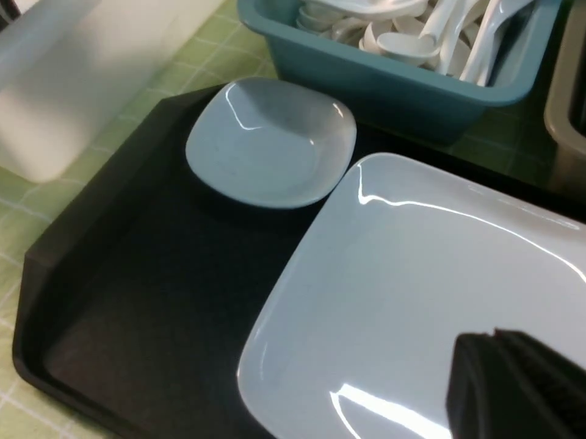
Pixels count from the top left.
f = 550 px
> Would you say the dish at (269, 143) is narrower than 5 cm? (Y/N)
N
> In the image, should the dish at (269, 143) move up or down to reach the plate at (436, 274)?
down
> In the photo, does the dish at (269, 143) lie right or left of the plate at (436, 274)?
left
